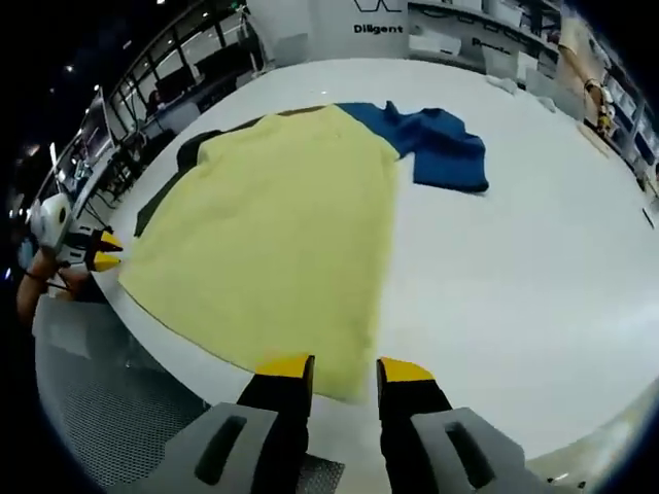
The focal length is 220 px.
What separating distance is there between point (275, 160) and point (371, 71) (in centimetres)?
53.8

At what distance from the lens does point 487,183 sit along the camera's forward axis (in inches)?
7.69

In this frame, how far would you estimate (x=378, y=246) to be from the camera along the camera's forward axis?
0.18m

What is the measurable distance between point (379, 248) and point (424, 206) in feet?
0.22

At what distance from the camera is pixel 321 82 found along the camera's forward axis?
455mm

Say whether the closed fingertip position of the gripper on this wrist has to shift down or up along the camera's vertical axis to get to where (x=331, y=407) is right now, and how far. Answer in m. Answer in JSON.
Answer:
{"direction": "down", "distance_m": 0.047}

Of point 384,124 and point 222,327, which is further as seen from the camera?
point 384,124

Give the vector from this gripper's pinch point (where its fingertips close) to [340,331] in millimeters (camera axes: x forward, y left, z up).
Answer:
(22, 13, 2)

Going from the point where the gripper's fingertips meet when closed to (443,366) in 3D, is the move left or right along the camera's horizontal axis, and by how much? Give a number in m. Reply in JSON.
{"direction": "right", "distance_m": 0.060}

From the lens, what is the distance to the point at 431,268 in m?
0.17

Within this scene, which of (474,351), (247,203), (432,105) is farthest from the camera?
(432,105)

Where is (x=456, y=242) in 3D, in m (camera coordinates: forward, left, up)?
(0.173, -0.101, 0.014)

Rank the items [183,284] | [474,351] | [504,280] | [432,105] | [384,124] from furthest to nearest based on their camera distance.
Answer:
[432,105] → [384,124] → [183,284] → [504,280] → [474,351]

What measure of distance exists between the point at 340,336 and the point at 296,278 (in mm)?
59

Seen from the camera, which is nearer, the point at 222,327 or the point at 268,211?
the point at 222,327

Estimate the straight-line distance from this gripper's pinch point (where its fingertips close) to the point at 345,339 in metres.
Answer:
0.02

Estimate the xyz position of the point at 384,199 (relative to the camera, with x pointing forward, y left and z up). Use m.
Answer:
(0.203, -0.041, 0.057)

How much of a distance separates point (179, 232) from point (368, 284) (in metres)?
0.25

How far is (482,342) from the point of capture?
0.425ft

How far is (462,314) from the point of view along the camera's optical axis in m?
0.14

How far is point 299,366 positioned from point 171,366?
167 millimetres

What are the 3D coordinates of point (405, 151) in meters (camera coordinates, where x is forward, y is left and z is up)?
(0.237, -0.078, 0.131)

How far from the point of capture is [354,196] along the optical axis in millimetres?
209

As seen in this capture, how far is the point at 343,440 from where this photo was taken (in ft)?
0.36

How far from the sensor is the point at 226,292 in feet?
0.58

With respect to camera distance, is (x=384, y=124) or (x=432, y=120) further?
(x=384, y=124)

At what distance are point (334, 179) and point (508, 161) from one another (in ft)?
0.84
